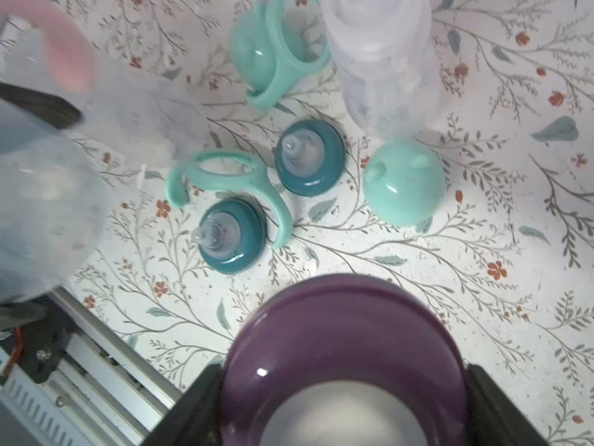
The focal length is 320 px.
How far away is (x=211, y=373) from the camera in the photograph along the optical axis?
97 mm

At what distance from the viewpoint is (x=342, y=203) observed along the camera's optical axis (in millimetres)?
293

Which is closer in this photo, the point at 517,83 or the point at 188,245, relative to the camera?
the point at 517,83

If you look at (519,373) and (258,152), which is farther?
(258,152)

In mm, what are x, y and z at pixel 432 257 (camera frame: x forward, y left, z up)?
(260, -116, -27)

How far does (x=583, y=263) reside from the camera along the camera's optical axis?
218 millimetres

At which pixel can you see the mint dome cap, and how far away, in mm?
(404, 183), 223 mm

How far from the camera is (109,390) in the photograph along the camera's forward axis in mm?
378

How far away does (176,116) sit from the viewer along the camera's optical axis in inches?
14.17

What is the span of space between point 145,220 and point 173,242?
0.043m

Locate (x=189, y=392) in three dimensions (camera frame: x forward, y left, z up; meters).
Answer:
(0.089, 0.026, -0.040)

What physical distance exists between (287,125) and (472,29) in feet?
0.613

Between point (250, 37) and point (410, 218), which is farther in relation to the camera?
point (250, 37)

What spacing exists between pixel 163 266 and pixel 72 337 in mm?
136

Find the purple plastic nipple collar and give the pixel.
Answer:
(336, 320)

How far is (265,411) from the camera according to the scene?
0.082m

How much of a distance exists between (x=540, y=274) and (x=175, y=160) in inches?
13.82

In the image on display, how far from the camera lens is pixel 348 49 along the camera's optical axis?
16.2 centimetres

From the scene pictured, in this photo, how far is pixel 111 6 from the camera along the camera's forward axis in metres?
0.415
